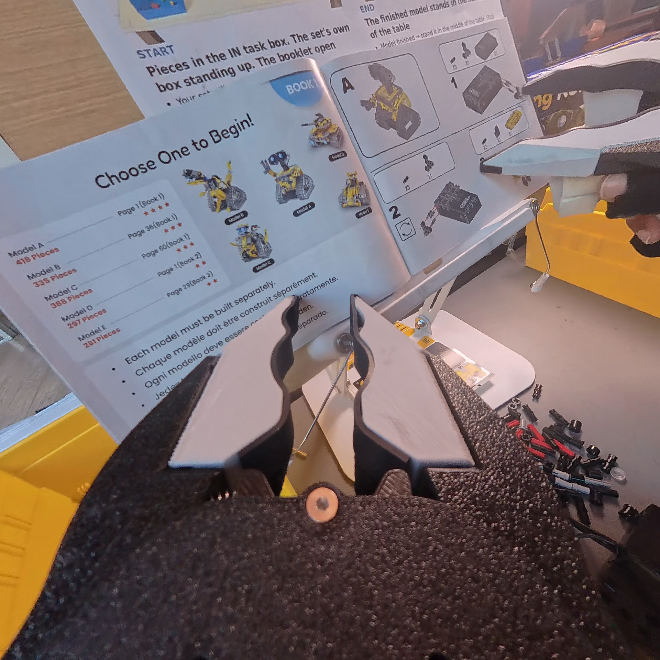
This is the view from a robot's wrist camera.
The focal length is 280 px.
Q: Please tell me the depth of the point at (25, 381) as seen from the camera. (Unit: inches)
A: 79.7 in
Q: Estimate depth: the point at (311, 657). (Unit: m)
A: 0.036 m
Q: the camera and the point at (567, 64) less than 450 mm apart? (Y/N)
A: Y
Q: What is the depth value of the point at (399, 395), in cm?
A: 8.1 cm
